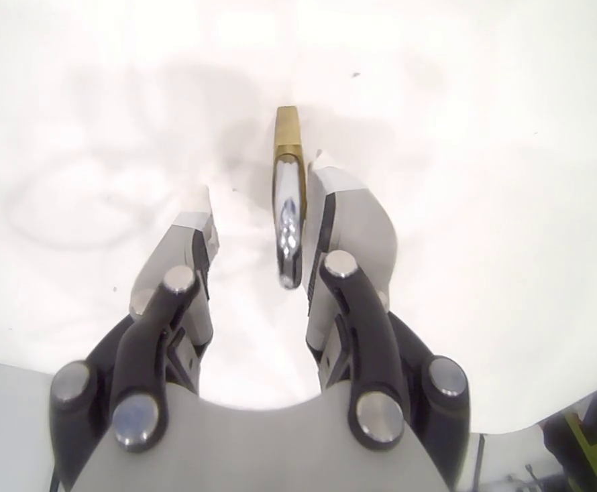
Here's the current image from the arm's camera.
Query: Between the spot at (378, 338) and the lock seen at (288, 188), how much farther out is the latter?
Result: 0.8 inches
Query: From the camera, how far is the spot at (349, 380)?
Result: 2.8 inches
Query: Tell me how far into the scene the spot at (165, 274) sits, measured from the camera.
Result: 3.4 inches
